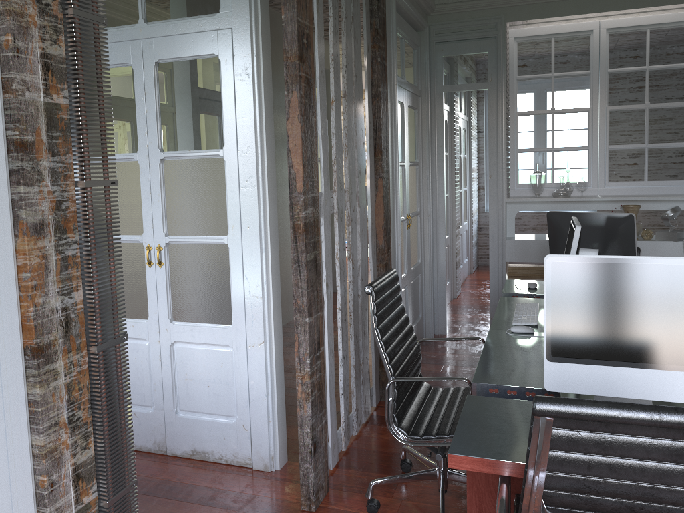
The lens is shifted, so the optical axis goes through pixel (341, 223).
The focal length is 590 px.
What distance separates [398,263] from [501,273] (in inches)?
56.6

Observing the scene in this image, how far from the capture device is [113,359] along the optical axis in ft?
4.87

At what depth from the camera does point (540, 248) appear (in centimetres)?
495

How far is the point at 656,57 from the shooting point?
485cm

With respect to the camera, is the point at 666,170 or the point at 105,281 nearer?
the point at 105,281

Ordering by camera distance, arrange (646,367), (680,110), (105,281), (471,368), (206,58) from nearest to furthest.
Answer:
(105,281) → (646,367) → (206,58) → (471,368) → (680,110)

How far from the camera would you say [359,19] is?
11.0 ft

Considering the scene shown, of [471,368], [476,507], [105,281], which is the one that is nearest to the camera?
[105,281]

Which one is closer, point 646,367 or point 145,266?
point 646,367

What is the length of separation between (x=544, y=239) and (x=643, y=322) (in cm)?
335

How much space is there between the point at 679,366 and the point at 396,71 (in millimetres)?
2698

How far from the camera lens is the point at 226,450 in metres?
3.05

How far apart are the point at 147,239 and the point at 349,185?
3.61ft

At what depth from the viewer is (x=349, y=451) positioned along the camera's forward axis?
124 inches

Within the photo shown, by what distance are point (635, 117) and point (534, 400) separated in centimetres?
444

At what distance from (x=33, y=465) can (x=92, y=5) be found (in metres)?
1.07

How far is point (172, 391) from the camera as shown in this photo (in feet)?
10.2

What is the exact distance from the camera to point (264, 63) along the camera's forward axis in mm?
2814

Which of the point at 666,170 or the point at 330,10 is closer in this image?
the point at 330,10

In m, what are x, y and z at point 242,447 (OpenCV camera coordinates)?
(-0.51, 1.14, 3.01)

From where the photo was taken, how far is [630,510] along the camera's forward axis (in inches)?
48.9

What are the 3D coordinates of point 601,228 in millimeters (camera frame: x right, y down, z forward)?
(1425, 29, 3248)

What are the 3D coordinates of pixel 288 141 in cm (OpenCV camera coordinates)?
(-22, -34, 247)
